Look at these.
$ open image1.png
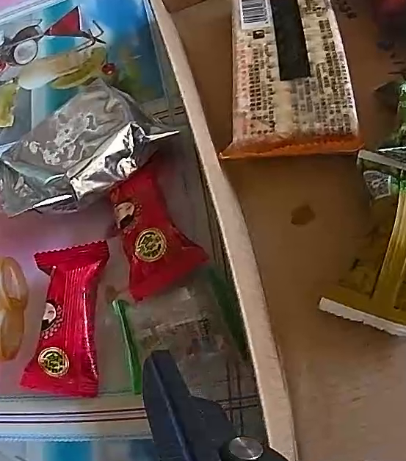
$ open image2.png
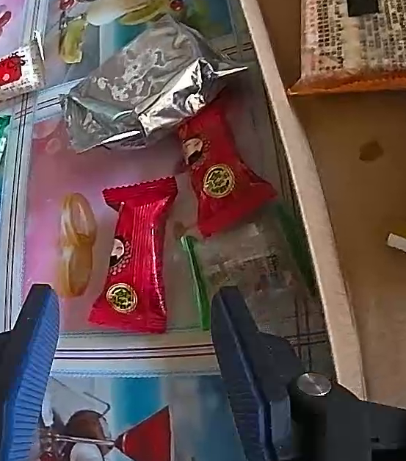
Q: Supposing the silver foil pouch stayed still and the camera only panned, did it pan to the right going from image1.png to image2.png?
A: no
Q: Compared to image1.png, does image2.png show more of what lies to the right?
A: no
